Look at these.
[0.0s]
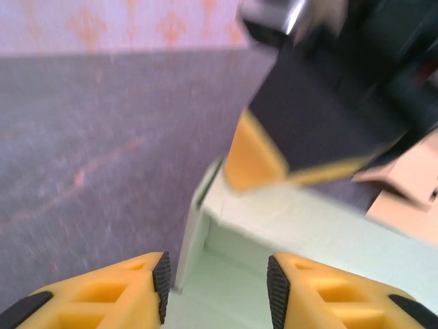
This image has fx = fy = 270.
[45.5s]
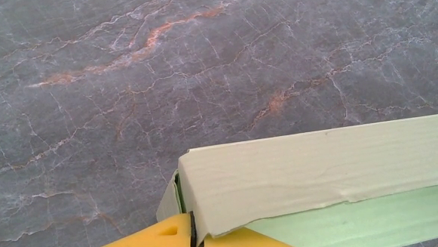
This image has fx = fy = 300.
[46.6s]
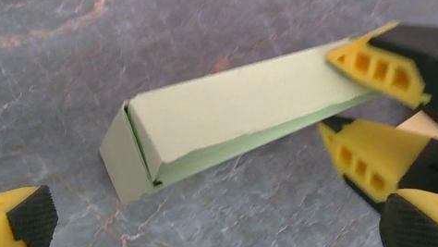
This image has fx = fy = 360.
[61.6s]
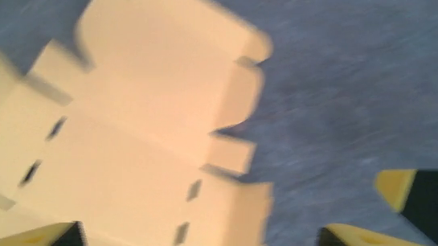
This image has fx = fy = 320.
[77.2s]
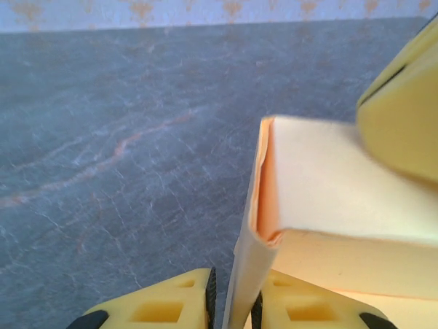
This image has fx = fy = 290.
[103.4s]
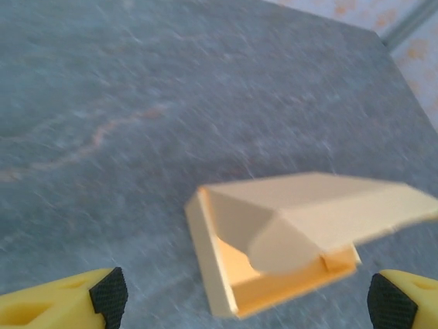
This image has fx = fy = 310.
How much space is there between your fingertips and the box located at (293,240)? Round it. Roughly 3 inches.
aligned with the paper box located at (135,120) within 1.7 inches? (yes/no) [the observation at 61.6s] No.
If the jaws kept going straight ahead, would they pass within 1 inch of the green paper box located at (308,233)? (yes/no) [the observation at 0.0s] No.
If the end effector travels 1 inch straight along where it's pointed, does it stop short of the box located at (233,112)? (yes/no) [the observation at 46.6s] Yes.
